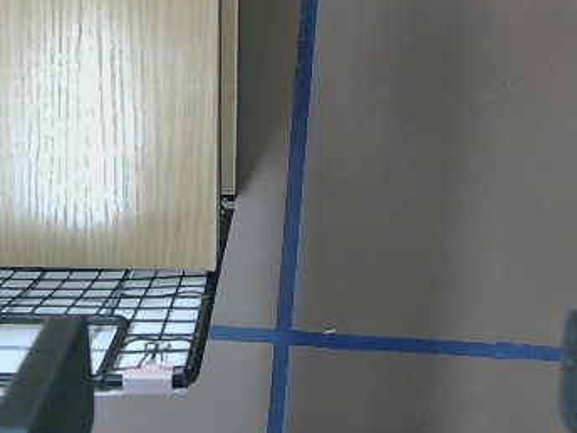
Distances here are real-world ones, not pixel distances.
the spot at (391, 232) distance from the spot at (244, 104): 12.1 cm
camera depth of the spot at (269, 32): 46.0 cm
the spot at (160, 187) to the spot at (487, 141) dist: 20.7 cm
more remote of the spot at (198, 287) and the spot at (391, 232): the spot at (391, 232)
